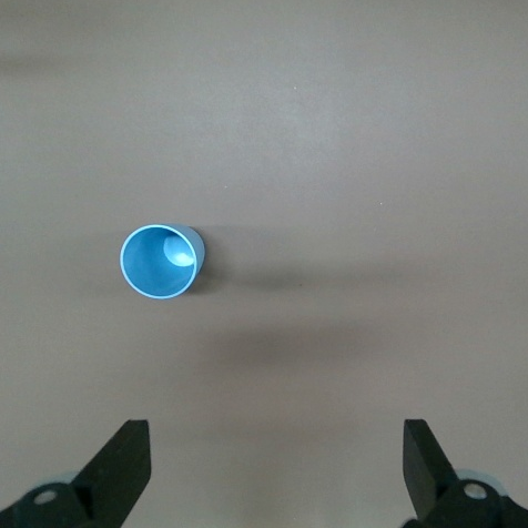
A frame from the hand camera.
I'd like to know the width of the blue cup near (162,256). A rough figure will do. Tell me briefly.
I'd estimate 9cm.
